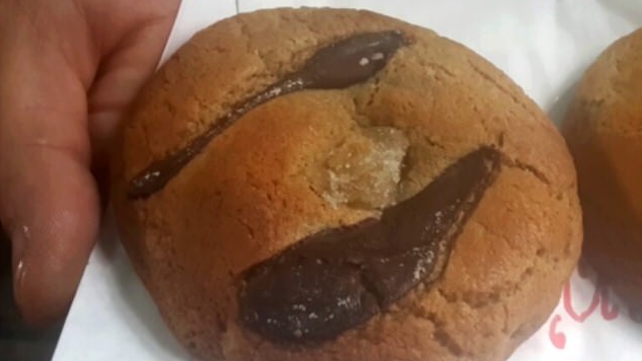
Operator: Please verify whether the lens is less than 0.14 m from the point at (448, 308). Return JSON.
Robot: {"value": false}
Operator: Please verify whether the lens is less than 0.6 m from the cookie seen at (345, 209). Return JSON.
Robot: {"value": true}
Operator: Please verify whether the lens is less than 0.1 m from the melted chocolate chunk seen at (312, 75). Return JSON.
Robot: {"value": false}
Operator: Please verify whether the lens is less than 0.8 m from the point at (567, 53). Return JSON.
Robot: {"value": true}
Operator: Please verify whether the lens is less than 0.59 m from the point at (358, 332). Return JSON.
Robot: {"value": true}
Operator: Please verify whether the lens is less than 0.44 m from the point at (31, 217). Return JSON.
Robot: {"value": true}
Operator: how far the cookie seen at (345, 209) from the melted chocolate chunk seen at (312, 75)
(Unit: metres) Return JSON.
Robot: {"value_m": 0.036}
